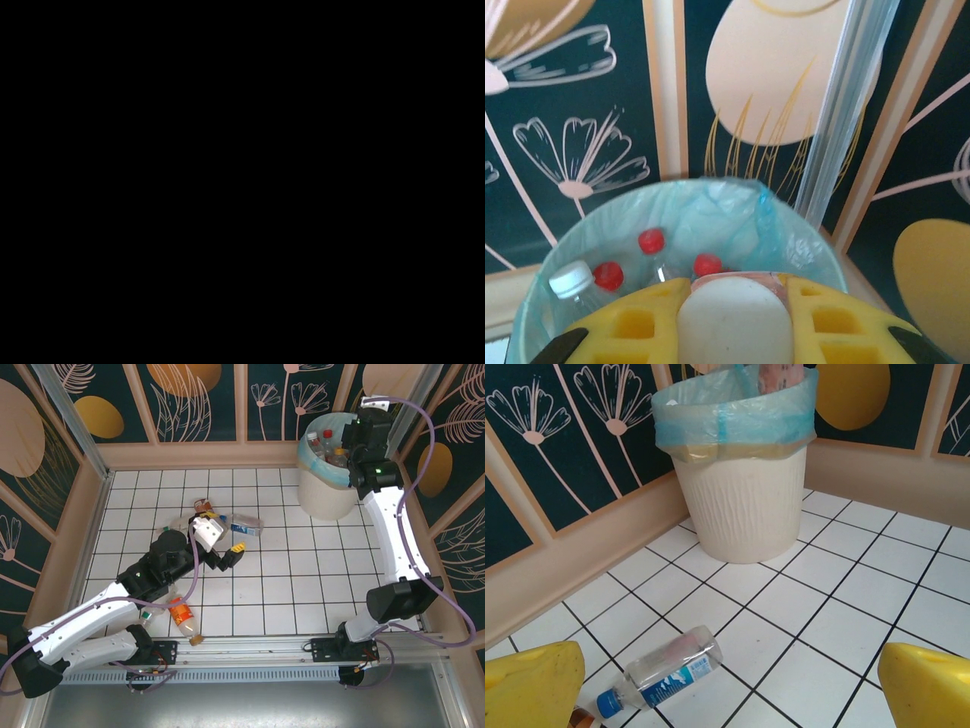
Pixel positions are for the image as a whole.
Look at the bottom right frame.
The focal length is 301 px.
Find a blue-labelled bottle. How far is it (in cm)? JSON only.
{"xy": [664, 672], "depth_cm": 37.1}
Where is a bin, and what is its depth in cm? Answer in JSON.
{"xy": [743, 493], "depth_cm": 47.7}
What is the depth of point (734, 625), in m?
0.475
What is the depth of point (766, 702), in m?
0.374
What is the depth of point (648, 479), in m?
0.677
